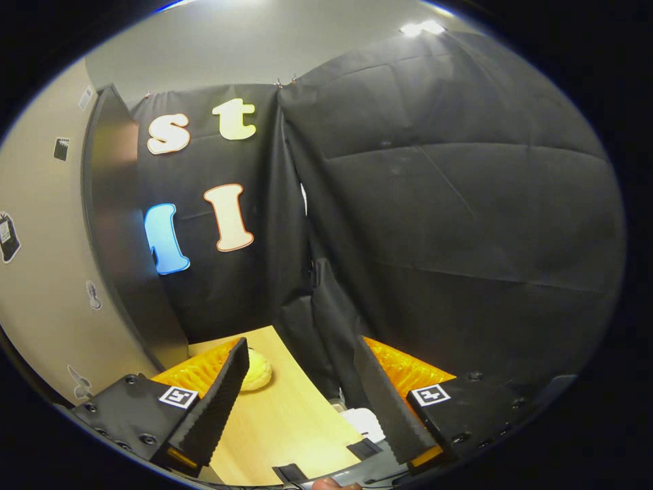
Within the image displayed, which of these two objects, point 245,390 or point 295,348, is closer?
point 245,390

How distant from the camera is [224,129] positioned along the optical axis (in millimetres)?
764

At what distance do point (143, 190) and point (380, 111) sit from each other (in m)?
0.885

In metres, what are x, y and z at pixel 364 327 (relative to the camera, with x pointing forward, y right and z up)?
(0.786, 0.157, -0.362)

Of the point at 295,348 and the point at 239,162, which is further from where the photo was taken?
the point at 295,348

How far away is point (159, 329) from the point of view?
0.361m

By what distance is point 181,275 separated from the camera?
716 millimetres

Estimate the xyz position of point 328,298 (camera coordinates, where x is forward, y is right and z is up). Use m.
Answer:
(0.877, 0.013, -0.250)

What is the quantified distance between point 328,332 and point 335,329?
5.0cm

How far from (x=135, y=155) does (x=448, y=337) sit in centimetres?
106.6

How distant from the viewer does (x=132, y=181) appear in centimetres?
36.2

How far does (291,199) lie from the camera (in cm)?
89.1

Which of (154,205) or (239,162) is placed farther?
(239,162)

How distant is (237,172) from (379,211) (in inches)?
24.17

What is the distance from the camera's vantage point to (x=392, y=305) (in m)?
0.664

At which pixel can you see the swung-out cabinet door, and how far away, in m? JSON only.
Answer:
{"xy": [126, 232], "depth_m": 0.307}

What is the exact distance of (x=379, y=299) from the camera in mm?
701

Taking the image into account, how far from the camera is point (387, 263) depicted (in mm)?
650
